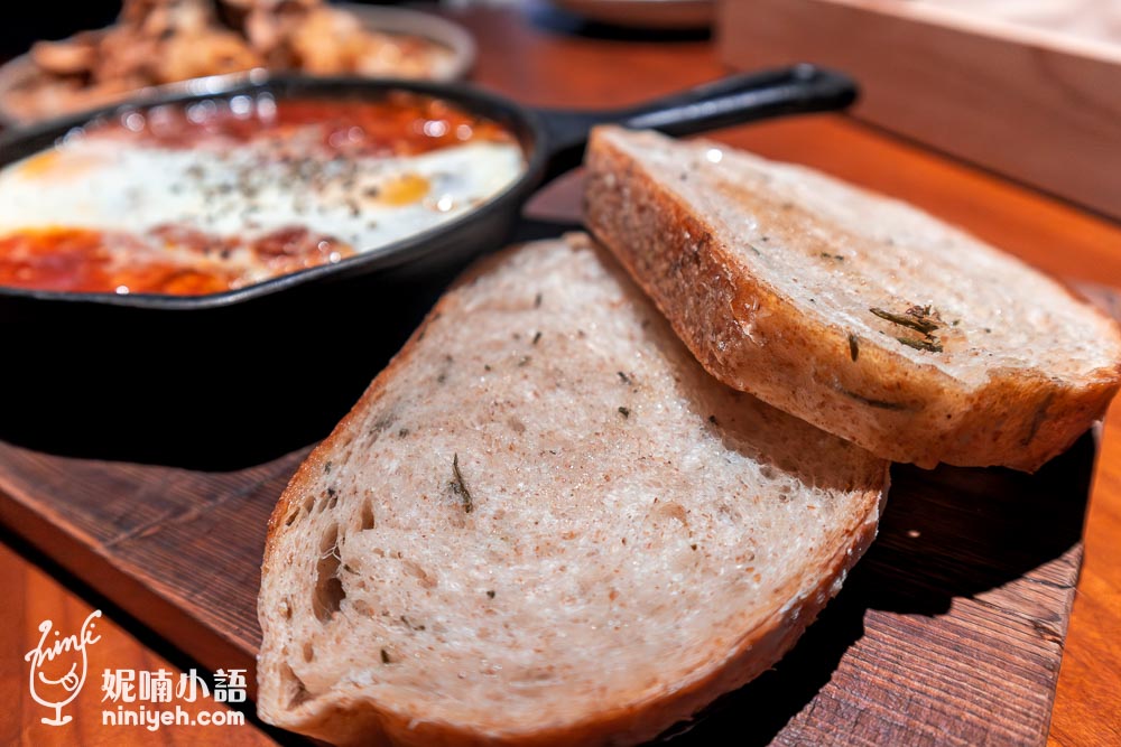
<question>What depth would a depth sensor at the camera report for pixel (295, 348) in cm?</question>
<answer>24.5</answer>
<question>What depth would a depth sensor at the camera report for the skillet handle in cm?</question>
<answer>30.3</answer>
<question>What depth would a depth sensor at the camera report for pixel (1021, 487) in cm?</question>
<answer>22.9</answer>
<question>What depth would a depth sensor at the camera report for pixel (401, 97) in cm?</question>
<answer>34.6</answer>
<question>What depth would a depth sensor at the camera report for pixel (618, 435) in cm?</question>
<answer>22.1</answer>
